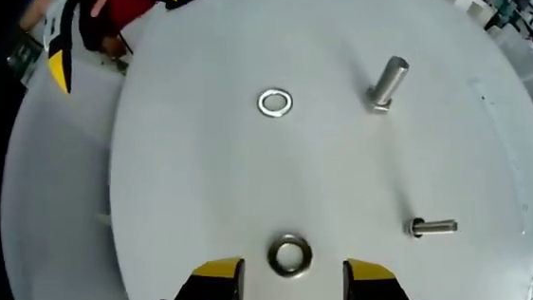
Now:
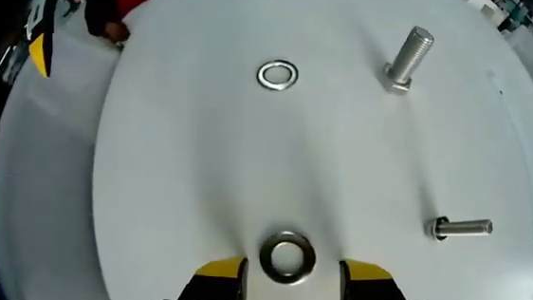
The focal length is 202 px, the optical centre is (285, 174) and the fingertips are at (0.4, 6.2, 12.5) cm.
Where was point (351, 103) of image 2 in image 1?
[337, 126]
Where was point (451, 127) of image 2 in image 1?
[430, 138]
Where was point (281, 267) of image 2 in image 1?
[285, 263]
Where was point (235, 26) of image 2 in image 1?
[233, 51]
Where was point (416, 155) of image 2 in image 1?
[395, 166]
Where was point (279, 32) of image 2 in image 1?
[273, 58]
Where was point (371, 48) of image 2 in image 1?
[355, 70]
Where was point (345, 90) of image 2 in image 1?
[333, 114]
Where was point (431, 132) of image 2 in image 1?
[410, 145]
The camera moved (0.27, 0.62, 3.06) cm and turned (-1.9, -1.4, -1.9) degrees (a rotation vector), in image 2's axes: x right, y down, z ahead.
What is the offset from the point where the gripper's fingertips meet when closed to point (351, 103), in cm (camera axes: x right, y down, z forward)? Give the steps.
Same point in image 1: (337, 126)
Lens distortion: too large to triangulate
Estimated depth ≈ 14.8 cm
Right of the camera ≈ 5.3 cm
Down from the camera ≈ -5.6 cm
Offset = (right, down, depth) − fingertips = (5.3, -5.6, 14.8) − (0.4, 6.2, 12.5) = (4.9, -11.8, 2.3) cm
Is that point where the fingertips would close? no
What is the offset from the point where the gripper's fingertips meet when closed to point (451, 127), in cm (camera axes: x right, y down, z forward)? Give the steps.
Same point in image 1: (430, 138)
Lens distortion: too large to triangulate
Estimated depth ≈ 14.3 cm
Right of the camera ≈ 16.3 cm
Down from the camera ≈ -4.5 cm
Offset = (right, down, depth) − fingertips = (16.3, -4.5, 14.3) − (0.4, 6.2, 12.5) = (15.9, -10.7, 1.8) cm
Is that point where the fingertips would close? no
